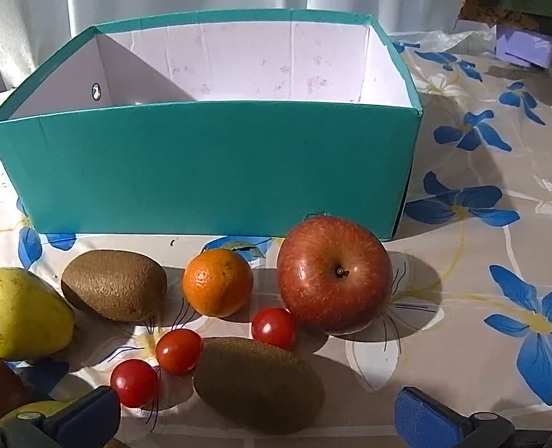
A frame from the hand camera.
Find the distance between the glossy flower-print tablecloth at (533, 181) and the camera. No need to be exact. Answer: Approximately 14 in.
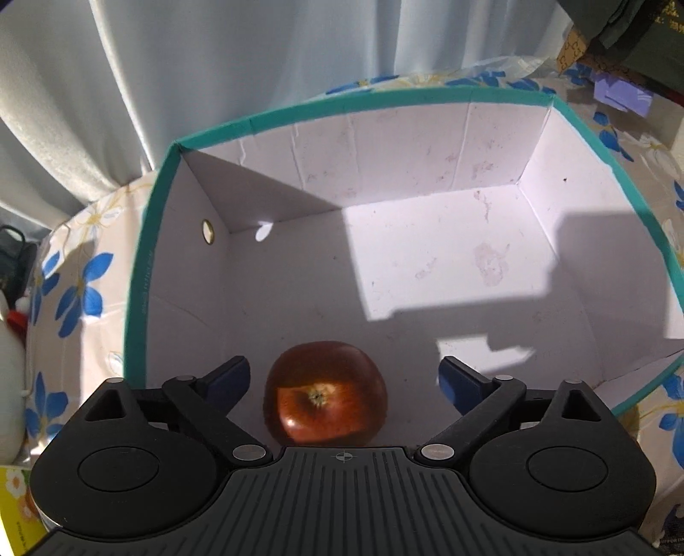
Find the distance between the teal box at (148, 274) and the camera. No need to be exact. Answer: Approximately 6 in.
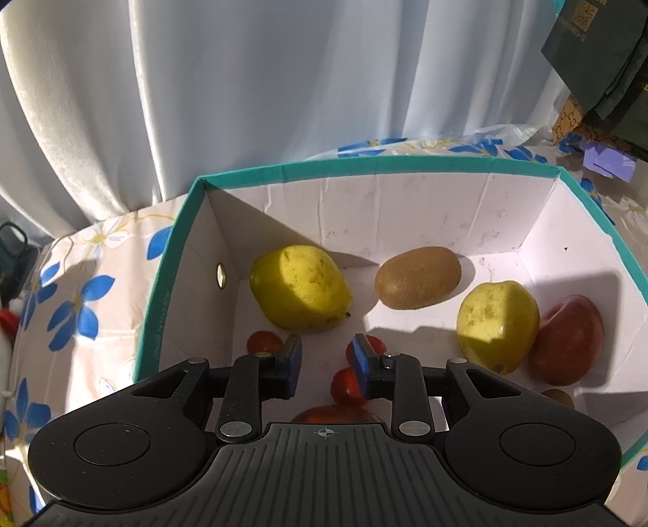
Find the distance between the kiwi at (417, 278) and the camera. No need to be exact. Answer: Approximately 8 in.
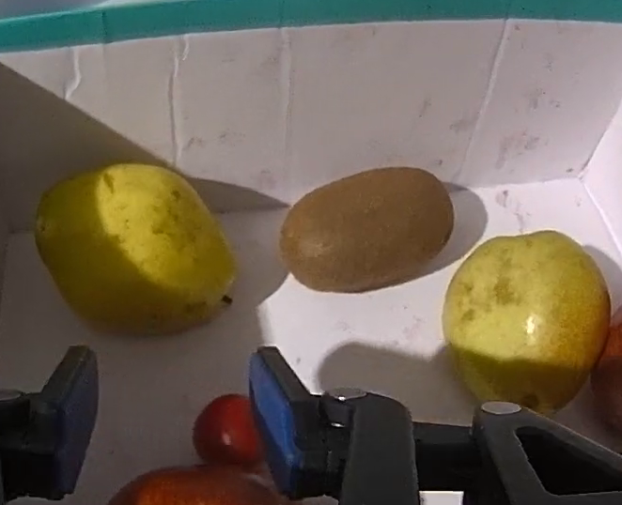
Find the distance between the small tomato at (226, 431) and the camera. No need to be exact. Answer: Approximately 9 in.
